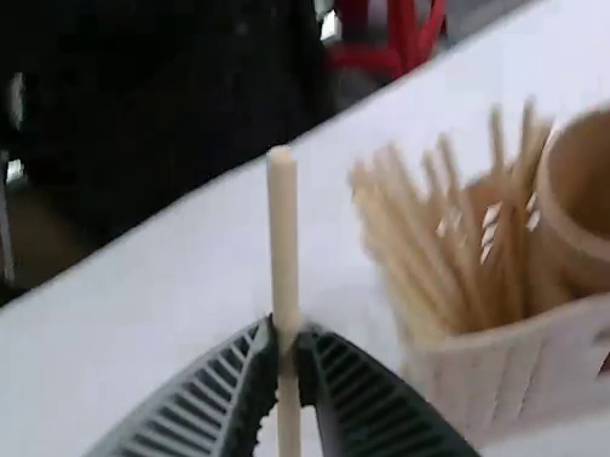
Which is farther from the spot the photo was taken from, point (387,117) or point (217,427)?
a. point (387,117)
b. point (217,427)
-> a.
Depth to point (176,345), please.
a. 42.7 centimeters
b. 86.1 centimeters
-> a.
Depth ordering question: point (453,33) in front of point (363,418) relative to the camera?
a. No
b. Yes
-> a.
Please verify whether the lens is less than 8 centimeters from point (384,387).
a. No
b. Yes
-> a.
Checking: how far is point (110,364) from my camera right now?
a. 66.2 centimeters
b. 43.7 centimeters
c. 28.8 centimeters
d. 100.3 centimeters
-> b.
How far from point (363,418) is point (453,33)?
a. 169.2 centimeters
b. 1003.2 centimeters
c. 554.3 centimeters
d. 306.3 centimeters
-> a.
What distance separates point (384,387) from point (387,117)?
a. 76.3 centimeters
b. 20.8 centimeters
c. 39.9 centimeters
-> c.
